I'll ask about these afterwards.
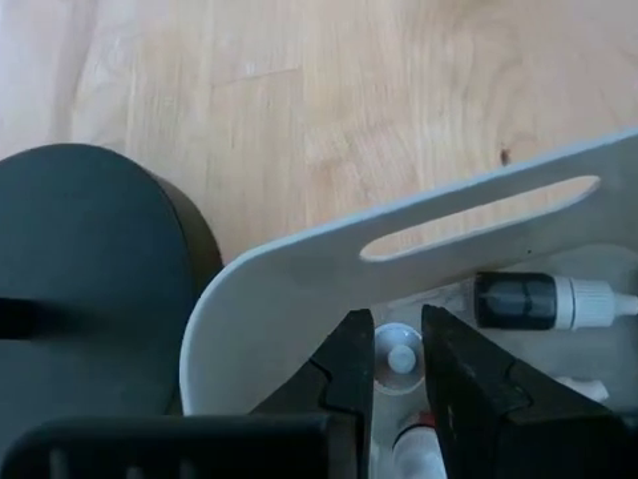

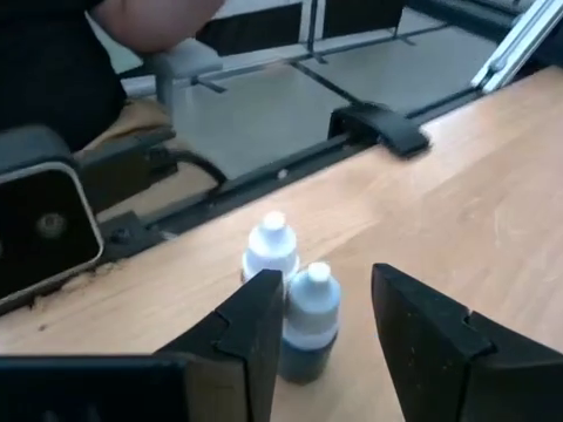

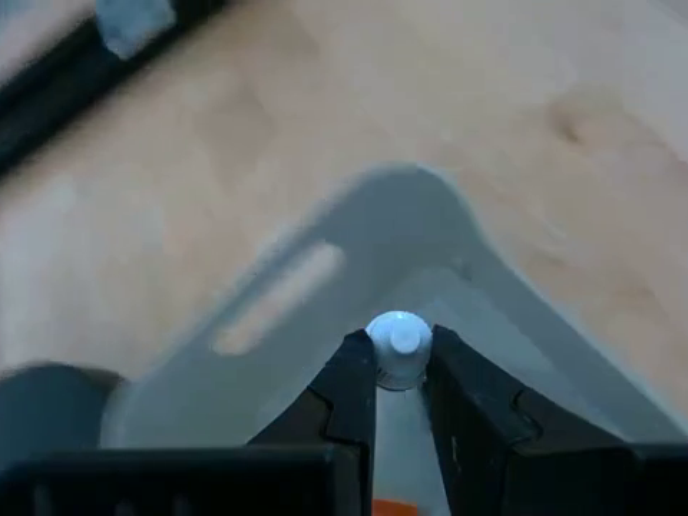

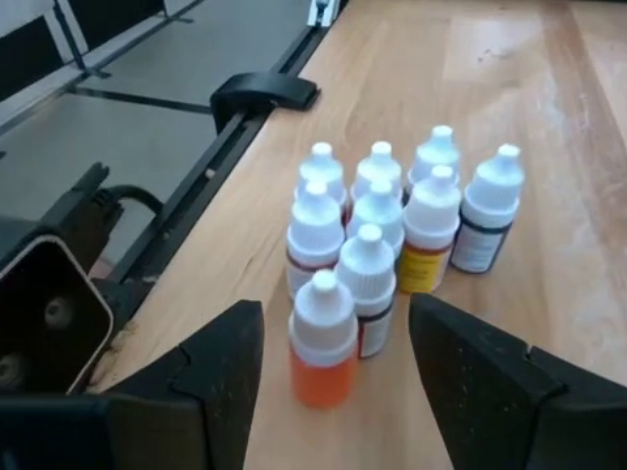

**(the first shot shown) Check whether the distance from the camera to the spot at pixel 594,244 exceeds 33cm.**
no

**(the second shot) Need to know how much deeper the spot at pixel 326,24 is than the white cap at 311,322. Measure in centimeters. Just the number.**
224.8

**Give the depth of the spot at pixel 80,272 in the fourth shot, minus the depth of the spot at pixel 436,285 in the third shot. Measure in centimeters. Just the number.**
-8.5

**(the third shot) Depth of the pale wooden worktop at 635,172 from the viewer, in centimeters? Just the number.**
19.0

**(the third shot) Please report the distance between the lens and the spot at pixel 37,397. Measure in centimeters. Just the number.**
23.2

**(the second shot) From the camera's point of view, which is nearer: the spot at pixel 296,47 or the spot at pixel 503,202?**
spot at pixel 503,202

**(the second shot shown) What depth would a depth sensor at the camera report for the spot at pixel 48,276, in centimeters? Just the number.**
13.0

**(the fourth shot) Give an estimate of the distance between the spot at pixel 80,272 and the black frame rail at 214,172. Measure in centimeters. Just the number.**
10.2

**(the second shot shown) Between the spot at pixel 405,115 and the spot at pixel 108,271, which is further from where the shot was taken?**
spot at pixel 405,115

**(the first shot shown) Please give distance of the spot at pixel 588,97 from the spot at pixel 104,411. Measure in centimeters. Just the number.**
21.1

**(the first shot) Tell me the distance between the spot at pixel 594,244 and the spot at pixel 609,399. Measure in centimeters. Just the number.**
4.9

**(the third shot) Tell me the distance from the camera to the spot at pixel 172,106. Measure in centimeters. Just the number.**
30.4

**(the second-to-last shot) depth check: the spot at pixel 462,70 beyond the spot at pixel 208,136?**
no

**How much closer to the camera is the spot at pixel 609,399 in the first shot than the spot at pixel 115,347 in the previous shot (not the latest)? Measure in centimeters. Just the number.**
13.1

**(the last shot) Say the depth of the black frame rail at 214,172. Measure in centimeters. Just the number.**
20.7

